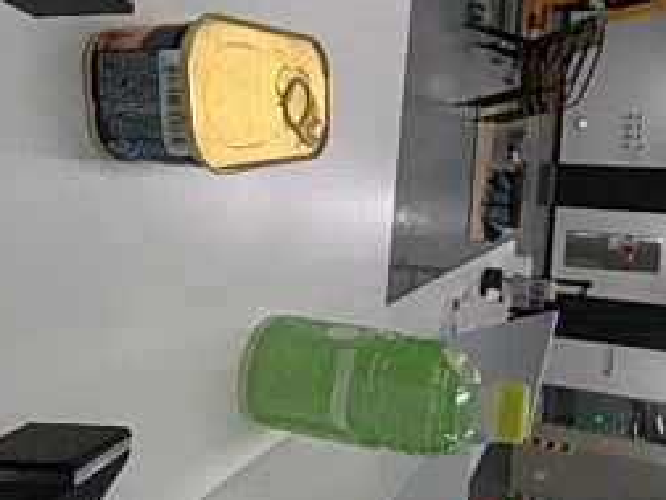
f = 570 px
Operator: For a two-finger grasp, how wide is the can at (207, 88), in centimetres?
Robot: It measures about 5.2 cm.
